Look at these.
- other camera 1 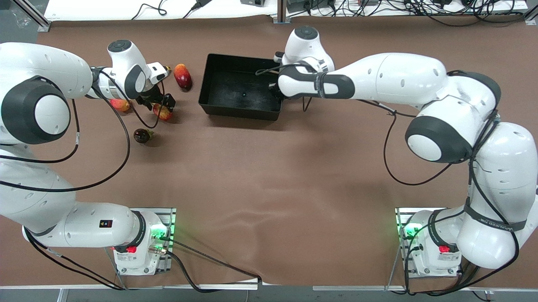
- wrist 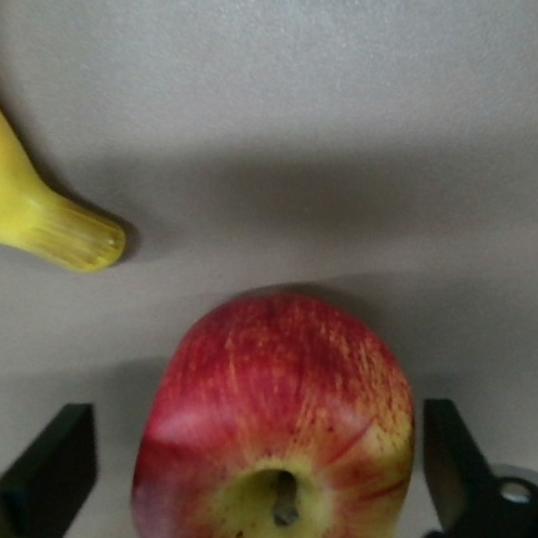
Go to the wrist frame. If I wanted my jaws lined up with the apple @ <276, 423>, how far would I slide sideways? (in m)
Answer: Probably 0.006 meters right.
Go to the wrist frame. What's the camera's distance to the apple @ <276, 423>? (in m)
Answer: The apple @ <276, 423> sits about 0.119 meters away.
